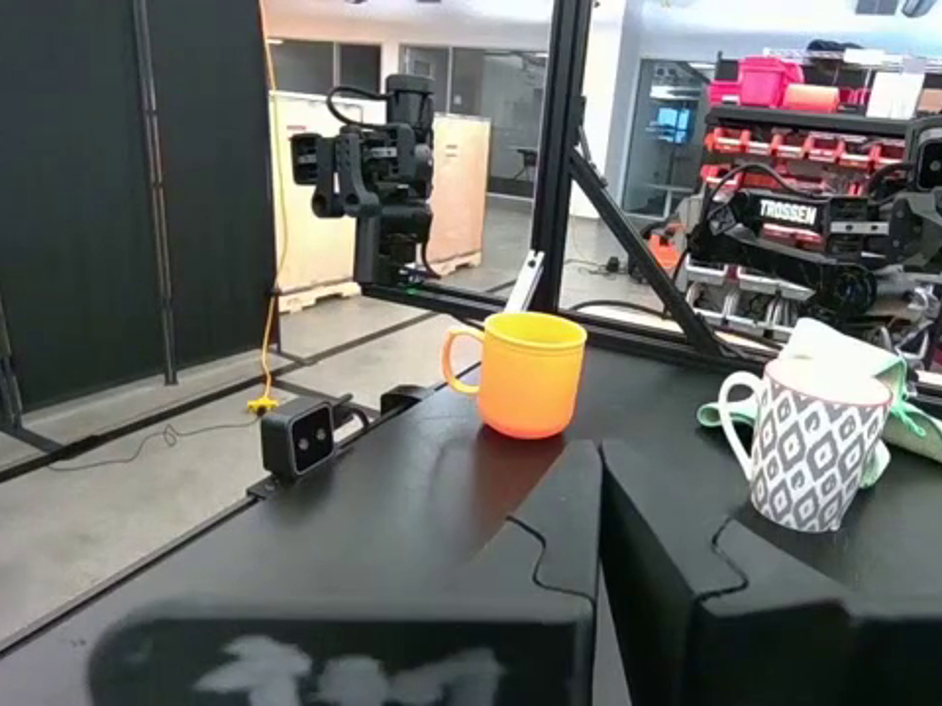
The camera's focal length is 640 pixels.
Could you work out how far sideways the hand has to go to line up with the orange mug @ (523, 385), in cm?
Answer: left by 1.7 centimeters
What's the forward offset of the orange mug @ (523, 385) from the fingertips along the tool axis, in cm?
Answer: 37.7 centimeters
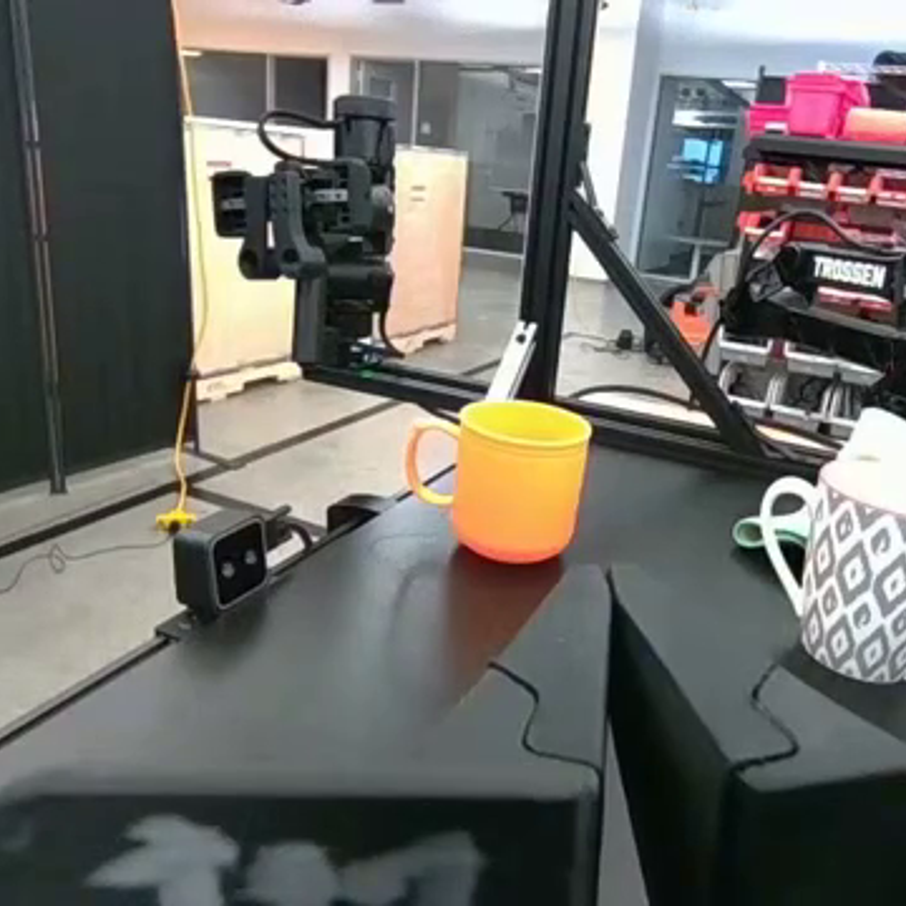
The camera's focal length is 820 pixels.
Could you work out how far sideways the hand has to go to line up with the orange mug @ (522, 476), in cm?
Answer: left by 0.9 centimeters
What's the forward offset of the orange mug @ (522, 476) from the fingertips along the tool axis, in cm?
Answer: 37.6 centimeters
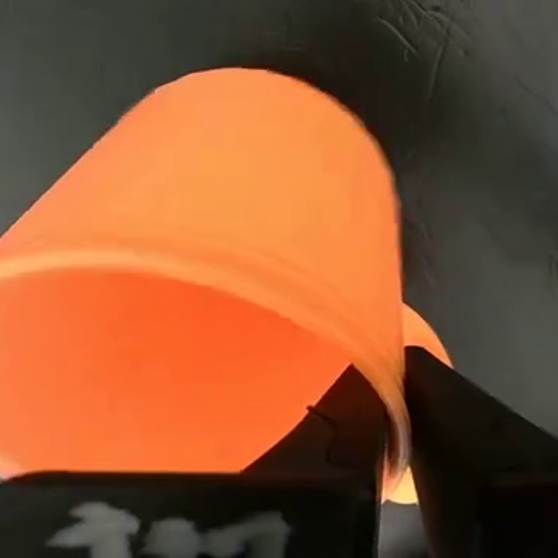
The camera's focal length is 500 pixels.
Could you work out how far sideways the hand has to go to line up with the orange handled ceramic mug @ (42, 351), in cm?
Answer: left by 8.0 centimeters
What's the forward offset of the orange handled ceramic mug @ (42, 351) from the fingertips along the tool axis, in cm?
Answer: 0.6 centimeters
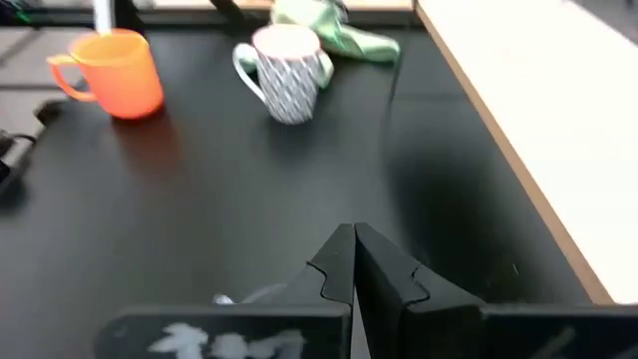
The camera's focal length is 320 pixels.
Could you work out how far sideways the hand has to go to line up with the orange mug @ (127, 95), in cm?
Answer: left by 26.6 centimeters
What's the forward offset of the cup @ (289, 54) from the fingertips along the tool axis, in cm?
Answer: 32.1 centimeters
